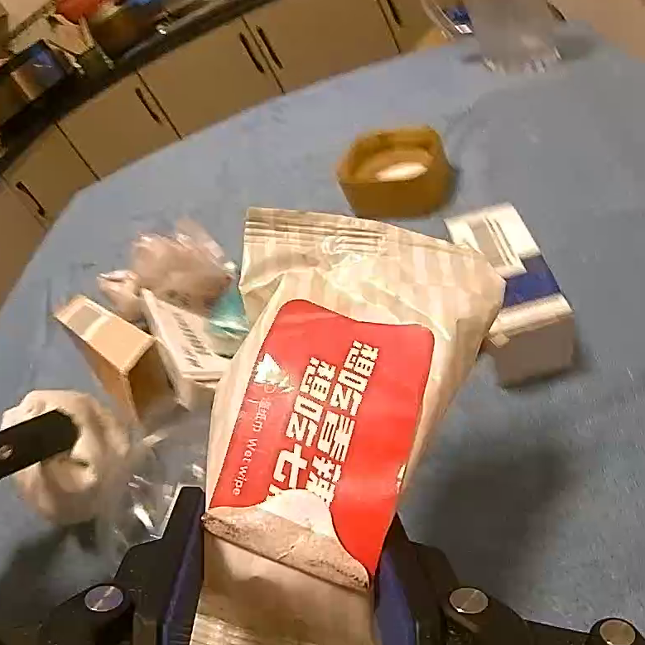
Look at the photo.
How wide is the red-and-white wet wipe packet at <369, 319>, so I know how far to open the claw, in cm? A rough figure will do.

Roughly 5 centimetres

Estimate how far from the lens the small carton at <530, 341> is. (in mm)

Roughly 179 millimetres

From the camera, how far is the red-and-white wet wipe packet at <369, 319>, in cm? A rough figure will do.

Roughly 12 centimetres

